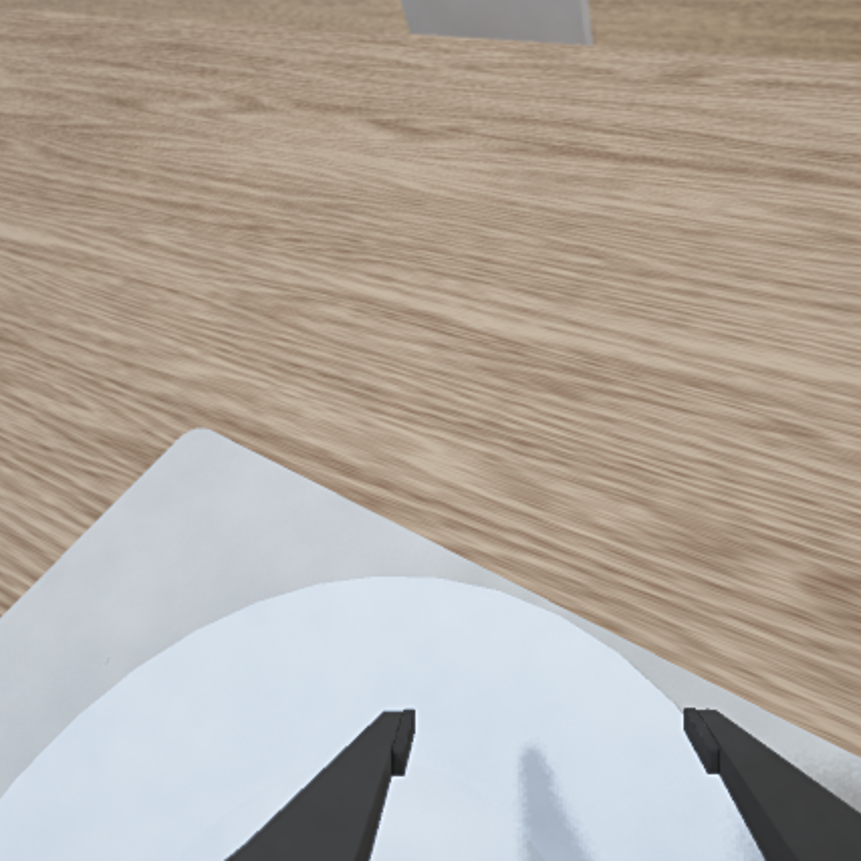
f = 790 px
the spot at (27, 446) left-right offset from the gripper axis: Left: 0.229m
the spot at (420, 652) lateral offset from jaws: Left: 0.034m
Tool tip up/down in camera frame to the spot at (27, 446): Up
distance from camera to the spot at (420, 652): 0.247m
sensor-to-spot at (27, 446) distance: 0.368m
